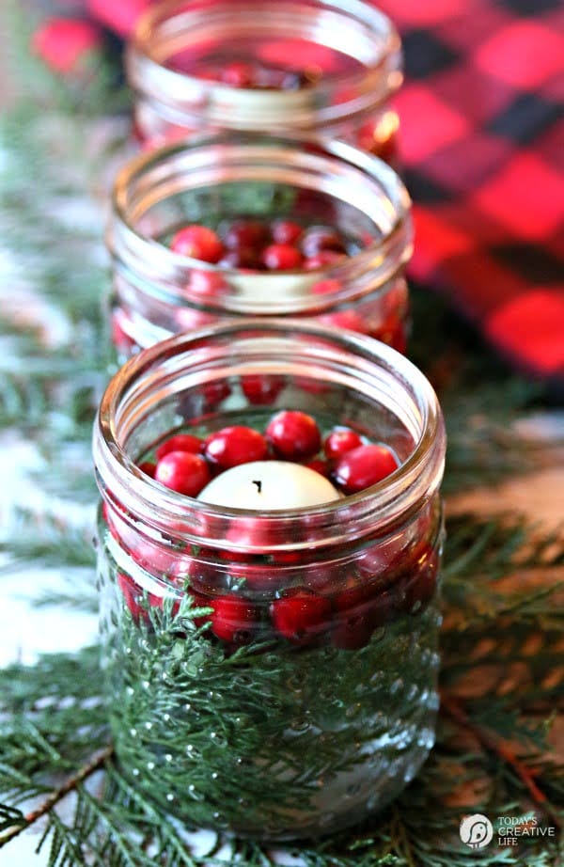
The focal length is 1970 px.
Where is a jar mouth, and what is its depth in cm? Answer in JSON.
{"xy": [277, 355], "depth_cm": 51.5}
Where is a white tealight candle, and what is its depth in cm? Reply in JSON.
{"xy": [269, 487], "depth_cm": 47.5}
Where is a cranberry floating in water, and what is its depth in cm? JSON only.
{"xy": [235, 447], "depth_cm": 49.2}
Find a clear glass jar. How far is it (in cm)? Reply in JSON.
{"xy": [338, 553], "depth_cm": 45.0}
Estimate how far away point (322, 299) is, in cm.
53.3
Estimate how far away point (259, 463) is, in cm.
48.9
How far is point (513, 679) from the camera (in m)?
0.544
